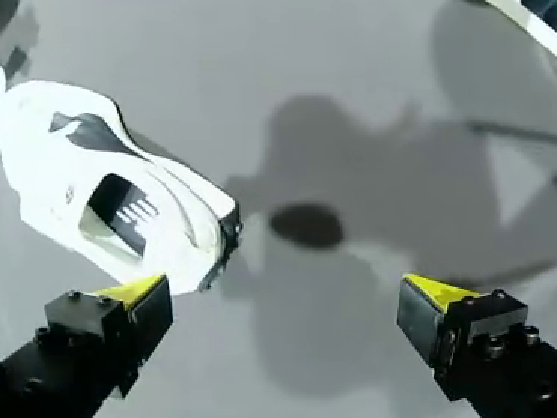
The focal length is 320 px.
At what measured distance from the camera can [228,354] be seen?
294mm

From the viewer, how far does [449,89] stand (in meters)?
0.256

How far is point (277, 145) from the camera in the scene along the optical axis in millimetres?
270

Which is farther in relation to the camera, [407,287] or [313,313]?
[313,313]

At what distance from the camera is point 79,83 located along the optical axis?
275 millimetres

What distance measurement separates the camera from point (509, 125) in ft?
0.837

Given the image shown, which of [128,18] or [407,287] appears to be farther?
[128,18]

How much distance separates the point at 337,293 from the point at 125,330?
0.742 ft

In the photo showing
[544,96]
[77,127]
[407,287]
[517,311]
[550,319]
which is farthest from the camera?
[550,319]

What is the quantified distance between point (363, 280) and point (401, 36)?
0.762 feet

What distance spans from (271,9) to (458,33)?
0.629ft

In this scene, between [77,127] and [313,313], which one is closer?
[77,127]

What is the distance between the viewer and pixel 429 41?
0.825 ft

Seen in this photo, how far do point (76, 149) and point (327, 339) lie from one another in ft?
0.876

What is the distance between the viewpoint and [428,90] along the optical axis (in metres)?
0.257

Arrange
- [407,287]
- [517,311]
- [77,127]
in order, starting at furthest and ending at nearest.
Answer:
[77,127] → [407,287] → [517,311]

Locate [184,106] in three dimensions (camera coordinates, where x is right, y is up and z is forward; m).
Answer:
(-0.087, 0.092, 0.271)

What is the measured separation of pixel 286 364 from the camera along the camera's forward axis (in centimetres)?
29.2

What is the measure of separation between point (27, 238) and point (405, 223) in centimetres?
41.9

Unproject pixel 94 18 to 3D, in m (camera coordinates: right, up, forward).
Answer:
(-0.213, 0.203, 0.266)

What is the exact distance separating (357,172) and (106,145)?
207 mm

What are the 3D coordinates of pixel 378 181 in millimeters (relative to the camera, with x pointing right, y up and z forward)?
(87, 23, 269)

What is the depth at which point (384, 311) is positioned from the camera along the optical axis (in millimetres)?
281
